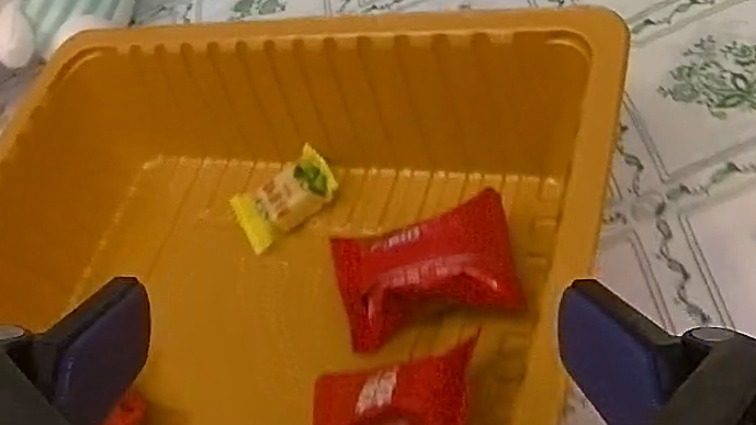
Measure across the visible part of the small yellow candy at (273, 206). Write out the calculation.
Actual size ≈ 4.6 cm
Opposite edges: (241, 229), (329, 167)
Size in pixels = √((329 − 241)² + (229 − 167)²) = 108 px
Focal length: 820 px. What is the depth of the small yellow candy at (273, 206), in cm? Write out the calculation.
Distance = focal length × actual size / size in pixels = 820 × 4.6 / 108 = 34.9 cm
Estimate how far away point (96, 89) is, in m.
0.39
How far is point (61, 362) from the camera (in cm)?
9.7
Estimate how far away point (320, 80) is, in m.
0.33
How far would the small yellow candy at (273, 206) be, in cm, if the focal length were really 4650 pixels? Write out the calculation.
Distance = focal length × actual size / size in pixels = 4650 × 4.6 / 108 = 198.1 cm
